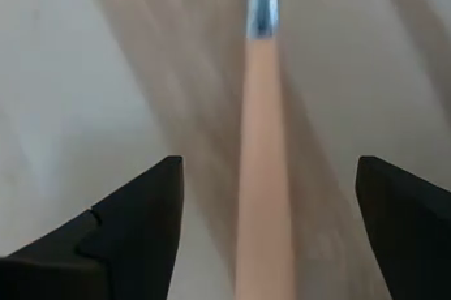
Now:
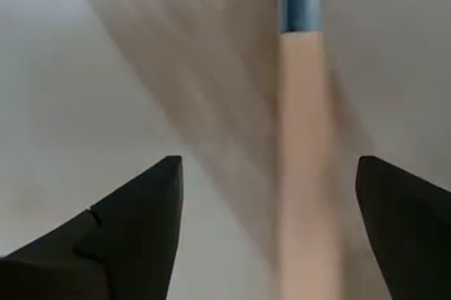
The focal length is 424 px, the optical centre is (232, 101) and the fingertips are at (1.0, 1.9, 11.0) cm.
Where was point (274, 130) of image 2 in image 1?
[237, 124]
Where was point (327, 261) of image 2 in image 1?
[284, 264]
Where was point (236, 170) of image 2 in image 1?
[203, 162]
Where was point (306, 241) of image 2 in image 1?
[263, 243]
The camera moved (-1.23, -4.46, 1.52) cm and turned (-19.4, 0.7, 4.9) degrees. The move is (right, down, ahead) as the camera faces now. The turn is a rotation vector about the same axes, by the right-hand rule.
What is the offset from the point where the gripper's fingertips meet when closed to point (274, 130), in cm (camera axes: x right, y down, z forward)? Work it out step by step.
Match in image 1: (237, 124)
Lens distortion: small
With the camera's turn undone = (237, 124) rotated by (19.4, -0.7, -4.9) degrees = (228, -23)
Disparity in y = -23 − 130 = -153 px
Pixels from centre = -23 − 101 = -124 px
Depth = (focal length × move down − pixels from centre × move ahead) ÷ disparity = (424 × (-4.46) − (-124) × 1.52) ÷ (-153) = (-1891.04 − (-188.48)) ÷ (-153) = -1702.56 ÷ (-153) = 11.1 cm
Right of the camera = (x − centre x) × depth ÷ focal length = (274 − 232) × 11.1 ÷ 424 = 1.1 cm
Down from the camera = (y − centre y) × depth ÷ focal length = (130 − 101) × 11.1 ÷ 424 = 0.8 cm
From the fingertips = (right, down, depth) − fingertips = (1.1, 0.8, 11.1) − (1.0, 1.9, 11.0) = (0.1, -1.1, 0.1) cm
Between the fingers? maybe
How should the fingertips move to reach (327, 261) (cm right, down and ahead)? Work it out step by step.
Match in image 1: (284, 264)
Lens distortion: small
With the camera's turn undone = (284, 264) rotated by (19.4, -0.7, -4.9) degrees = (282, 109)
Disparity in y = 109 − 261 = -152 px
Pixels from centre = 109 − 101 = 8 px
Depth = (focal length × move down − pixels from centre × move ahead) ÷ disparity = (424 × (-4.46) − 8 × 1.52) ÷ (-152) = (-1891.04 − 12.16) ÷ (-152) = -1903.2 ÷ (-152) = 12.5 cm
Right of the camera = (x − centre x) × depth ÷ focal length = (327 − 232) × 12.5 ÷ 424 = 2.8 cm
Down from the camera = (y − centre y) × depth ÷ focal length = (261 − 101) × 12.5 ÷ 424 = 4.7 cm
From the fingertips = (right, down, depth) − fingertips = (2.8, 4.7, 12.5) − (1.0, 1.9, 11.0) = (1.8, 2.8, 1.5) cm
Between the fingers? no
